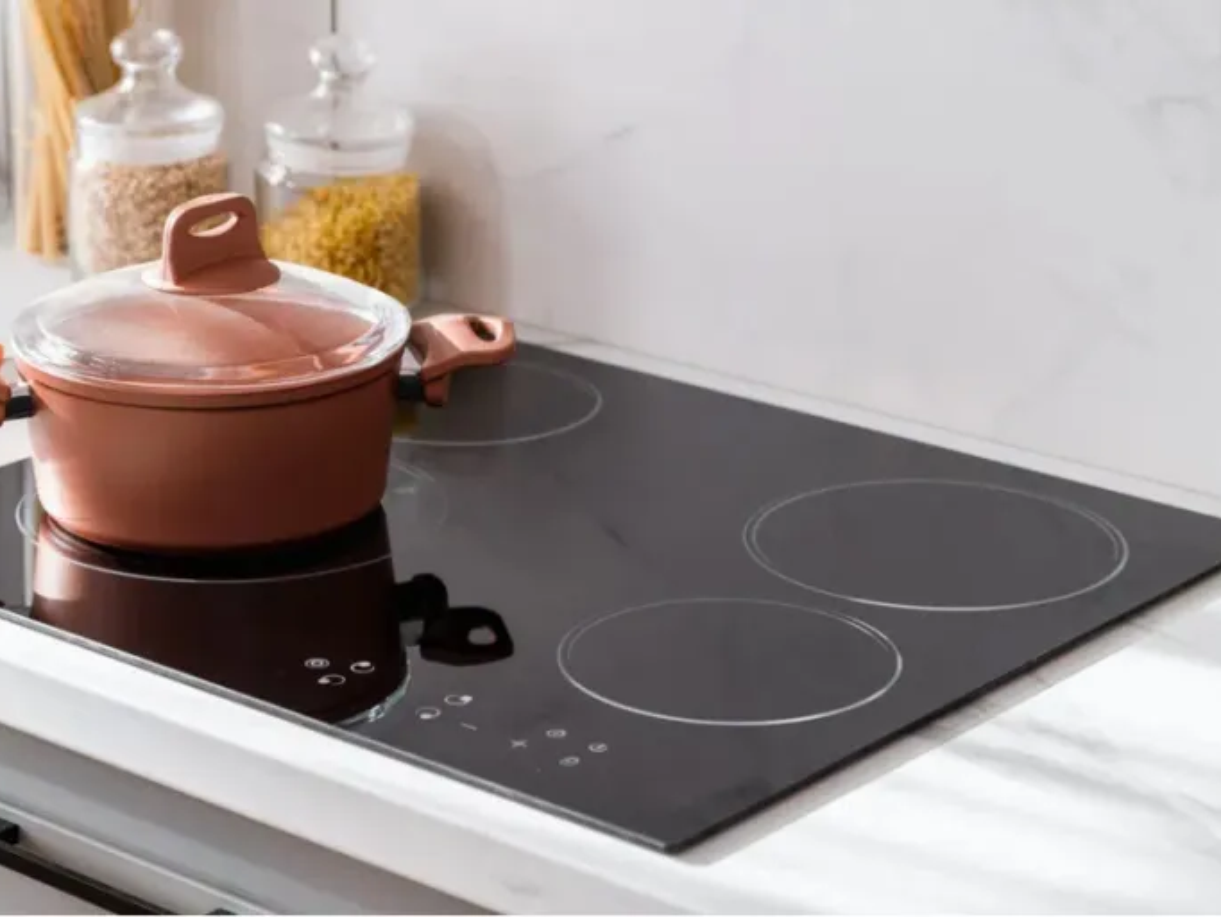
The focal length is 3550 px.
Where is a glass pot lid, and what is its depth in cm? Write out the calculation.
Location: (208, 316)
Edges: (17, 323), (405, 312)
Size in the image = √((405 − 17)² + (323 − 312)²) = 388 px
Real size ≈ 20.4 cm
Depth = focal length × real size ÷ size in the image = 3550 × 20.4 ÷ 388 = 186.6 cm
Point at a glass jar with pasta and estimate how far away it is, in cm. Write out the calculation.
Location: (342, 178)
Edges: (317, 43), (362, 283)
Size in the image = √((362 − 317)² + (283 − 43)²) = 244 px
Real size ≈ 15.3 cm
Depth = focal length × real size ÷ size in the image = 3550 × 15.3 ÷ 244 = 222.6 cm
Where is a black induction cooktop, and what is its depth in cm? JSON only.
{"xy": [600, 590], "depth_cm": 182.3}
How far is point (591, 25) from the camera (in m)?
2.184
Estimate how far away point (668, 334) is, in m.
2.210
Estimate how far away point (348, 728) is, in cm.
165.2
